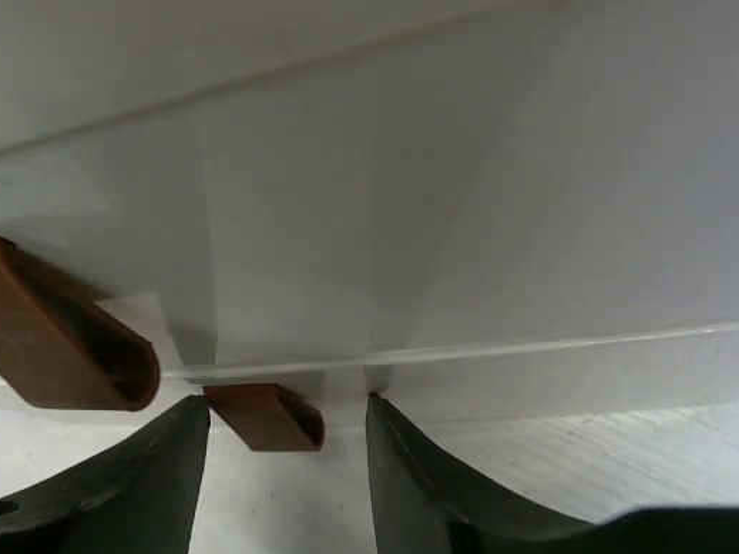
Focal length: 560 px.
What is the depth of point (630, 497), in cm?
15.1
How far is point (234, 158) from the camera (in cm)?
6.5
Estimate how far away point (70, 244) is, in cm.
8.0
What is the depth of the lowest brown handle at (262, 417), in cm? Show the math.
Actual size ≈ 2.9 cm
Edge pixels: (219, 417), (322, 417)
Size in the image = 322 - 219 = 103 px
Depth = focal length · actual size / size in the image = 560 · 2.9 / 103 = 15.8 cm
